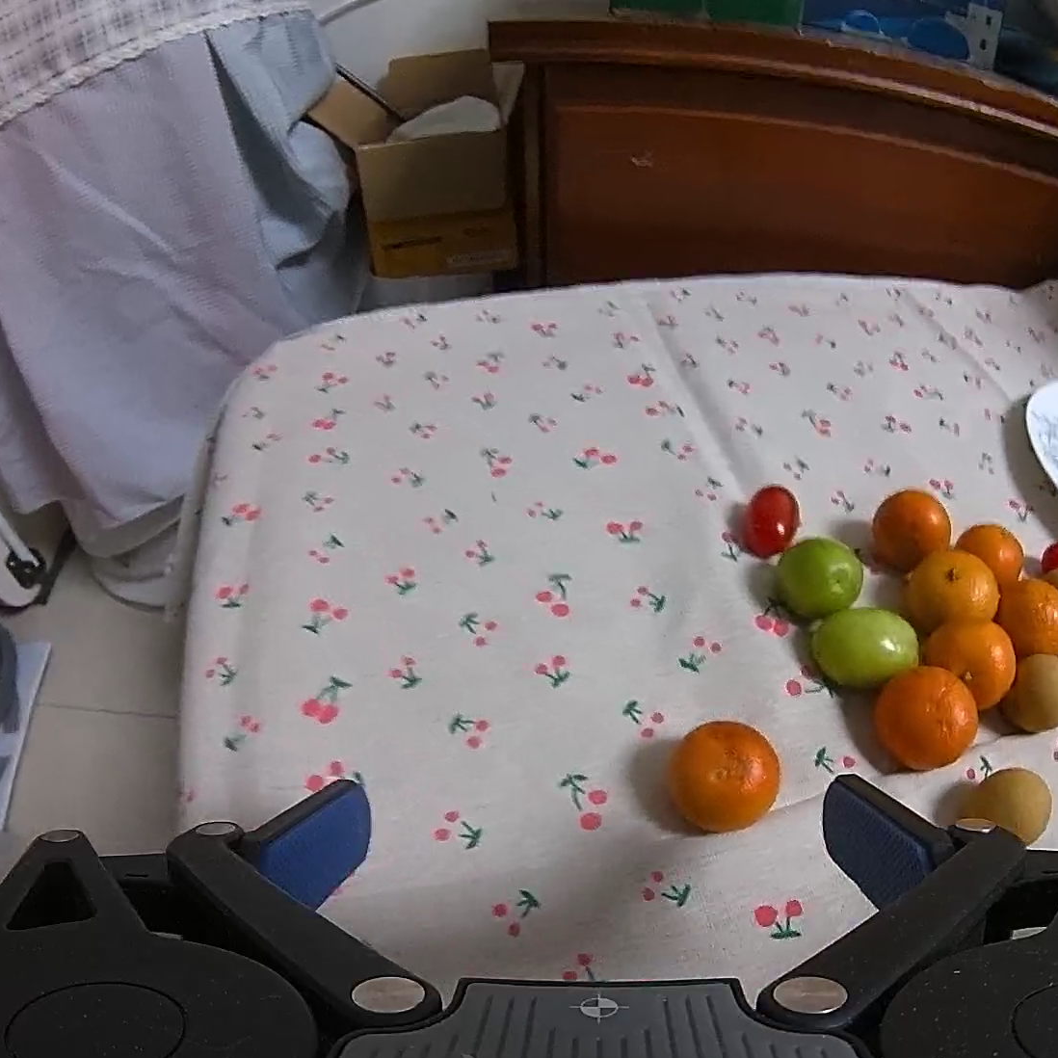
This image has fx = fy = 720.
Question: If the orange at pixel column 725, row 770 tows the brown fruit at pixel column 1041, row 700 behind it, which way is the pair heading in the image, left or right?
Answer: left

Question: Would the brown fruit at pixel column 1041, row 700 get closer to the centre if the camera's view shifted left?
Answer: no

